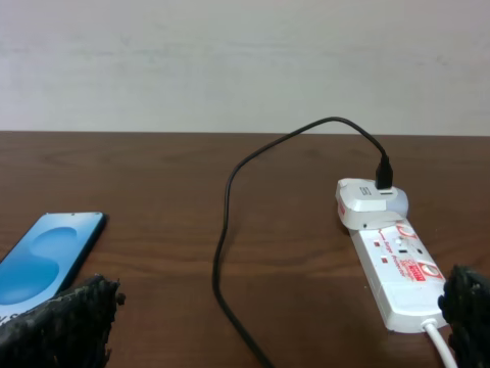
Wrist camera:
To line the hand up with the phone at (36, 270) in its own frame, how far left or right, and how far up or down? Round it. 0.23 m to the left, then 0.14 m down
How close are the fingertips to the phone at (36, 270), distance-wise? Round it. 0.32 m
